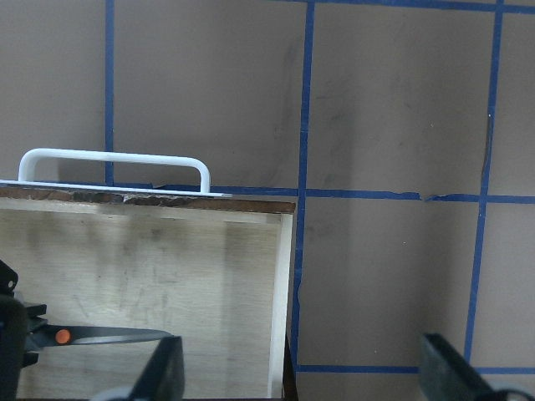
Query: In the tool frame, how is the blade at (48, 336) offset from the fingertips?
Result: 0.177 m to the left, 0.055 m down and 0.125 m forward
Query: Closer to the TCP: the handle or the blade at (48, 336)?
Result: blade
